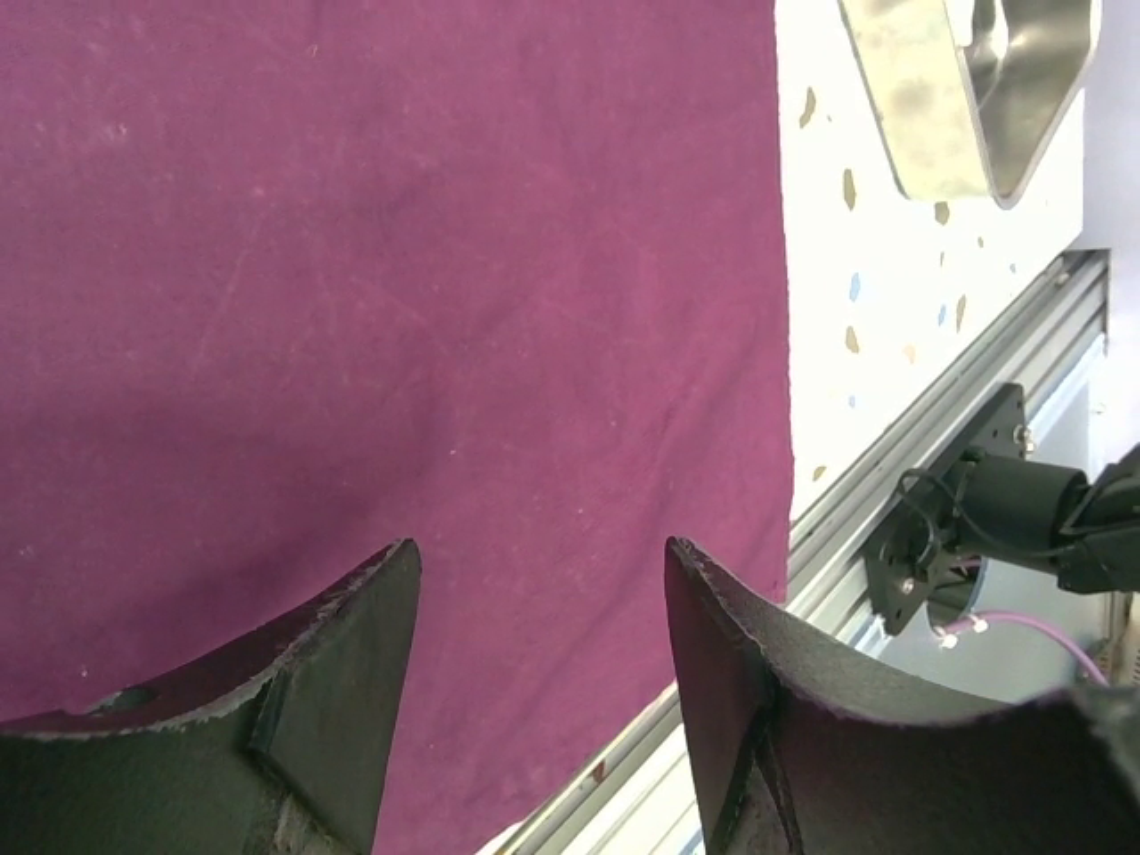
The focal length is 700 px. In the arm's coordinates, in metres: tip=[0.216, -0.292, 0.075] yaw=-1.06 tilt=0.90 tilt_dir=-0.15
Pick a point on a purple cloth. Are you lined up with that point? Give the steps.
Purple cloth: at (366, 275)
Where the gripper would land if it went straight down: (415, 489)
Offset right in the image ≈ -0.013 m
Offset up in the image ≈ 0.059 m
Image right, in the arm's axes = (cos(yaw), sin(yaw)) = (cos(-1.06), sin(-1.06)) = (0.489, -0.872)
Image up, in the arm's axes = (-sin(yaw), cos(yaw)) = (0.872, 0.489)
Move = offset right × image right + offset up × image up = -0.013 × (0.489, -0.872) + 0.059 × (0.872, 0.489) = (0.045, 0.040) m
Target = tip + move = (0.216, -0.292) + (0.045, 0.040) = (0.261, -0.252) m
Distance to move = √(0.045² + 0.040²) = 0.060 m
Lined up (within 0.02 m)? 0.060 ≥ 0.02, so no
